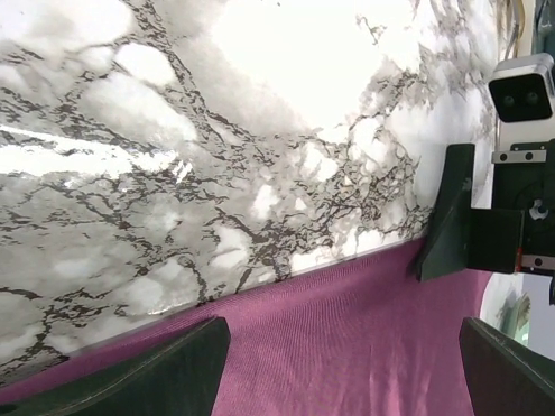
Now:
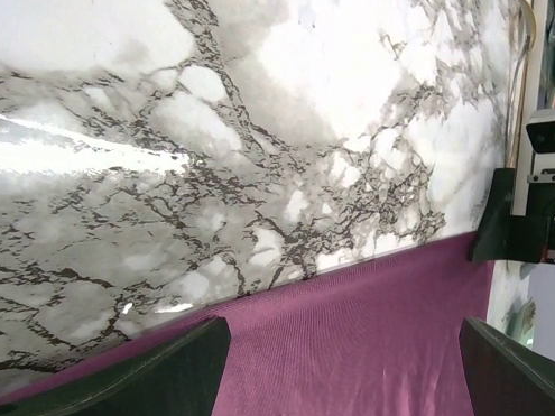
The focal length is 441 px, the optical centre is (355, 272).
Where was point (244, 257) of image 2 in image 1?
[205, 259]
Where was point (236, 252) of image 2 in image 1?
[194, 254]
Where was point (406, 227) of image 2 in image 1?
[391, 222]
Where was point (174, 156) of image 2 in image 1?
[113, 147]
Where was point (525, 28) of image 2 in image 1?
[513, 16]
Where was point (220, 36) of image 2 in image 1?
[165, 11]
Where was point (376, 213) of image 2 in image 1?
[357, 209]
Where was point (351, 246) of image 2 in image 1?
[330, 244]
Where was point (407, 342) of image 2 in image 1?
[396, 344]
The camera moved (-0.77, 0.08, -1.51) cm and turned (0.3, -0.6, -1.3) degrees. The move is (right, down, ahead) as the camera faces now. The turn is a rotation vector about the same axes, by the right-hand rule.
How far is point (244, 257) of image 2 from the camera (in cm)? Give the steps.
In image 1: (205, 259)
Lens distortion: small
With the camera's turn undone = (205, 259) rotated by (-0.3, 0.6, 1.3) degrees = (210, 258)
Parallax in x = 210 − 244 = -34 px
Pixels from centre = 210 − 355 = -145 px
Depth = (focal length × move right − pixels from centre × move ahead) / parallax = (441 × (-0.77) − (-145) × (-1.51)) / (-34) = (-339.57 − 218.95) / (-34) = -558.52 / (-34) = 16.4 cm
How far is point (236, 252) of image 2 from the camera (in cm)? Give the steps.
In image 1: (194, 254)
Lens distortion: small
With the camera's turn undone = (194, 254) rotated by (-0.3, 0.6, 1.3) degrees = (200, 253)
Parallax in x = 200 − 236 = -36 px
Pixels from centre = 200 − 355 = -155 px
Depth = (focal length × move right − pixels from centre × move ahead) / parallax = (441 × (-0.77) − (-155) × (-1.51)) / (-36) = (-339.57 − 234.05) / (-36) = -573.62 / (-36) = 15.9 cm
